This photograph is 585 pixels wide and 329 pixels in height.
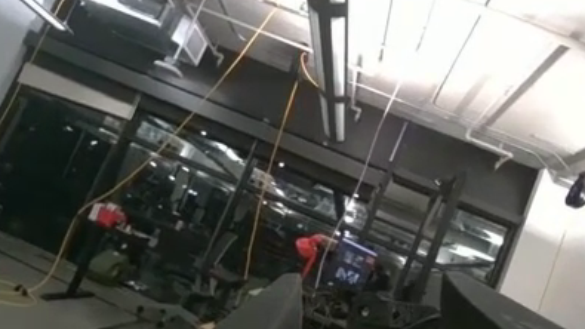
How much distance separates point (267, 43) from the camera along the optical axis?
5060 mm

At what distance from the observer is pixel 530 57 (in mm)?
3413

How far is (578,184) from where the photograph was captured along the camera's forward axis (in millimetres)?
4328

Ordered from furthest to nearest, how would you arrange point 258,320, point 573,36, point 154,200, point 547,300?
point 154,200
point 547,300
point 573,36
point 258,320

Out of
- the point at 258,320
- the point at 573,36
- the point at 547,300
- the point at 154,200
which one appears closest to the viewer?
the point at 258,320

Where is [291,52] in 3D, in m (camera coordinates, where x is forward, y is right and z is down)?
(5.004, -0.004, -1.128)

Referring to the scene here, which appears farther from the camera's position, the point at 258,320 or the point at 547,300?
the point at 547,300

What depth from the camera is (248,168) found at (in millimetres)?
5043

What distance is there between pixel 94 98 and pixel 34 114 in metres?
0.652

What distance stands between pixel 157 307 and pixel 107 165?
5.369 ft

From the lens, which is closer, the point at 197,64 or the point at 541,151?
the point at 541,151

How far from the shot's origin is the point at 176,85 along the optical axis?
17.625ft

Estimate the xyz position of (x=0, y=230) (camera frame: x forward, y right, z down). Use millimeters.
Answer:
(5099, -2969, 684)

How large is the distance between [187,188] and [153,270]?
88.0 centimetres

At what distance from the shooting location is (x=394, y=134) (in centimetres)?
519.5

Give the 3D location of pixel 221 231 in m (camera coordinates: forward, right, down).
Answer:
(4.757, -0.689, 0.668)

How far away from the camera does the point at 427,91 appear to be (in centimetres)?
453.9

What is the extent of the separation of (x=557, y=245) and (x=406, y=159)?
174.5 centimetres

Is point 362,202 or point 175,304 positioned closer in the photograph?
point 175,304

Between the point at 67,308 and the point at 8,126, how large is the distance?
8.134 feet

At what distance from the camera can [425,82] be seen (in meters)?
4.406

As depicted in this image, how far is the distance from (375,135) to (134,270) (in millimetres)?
2795

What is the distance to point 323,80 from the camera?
3227 mm
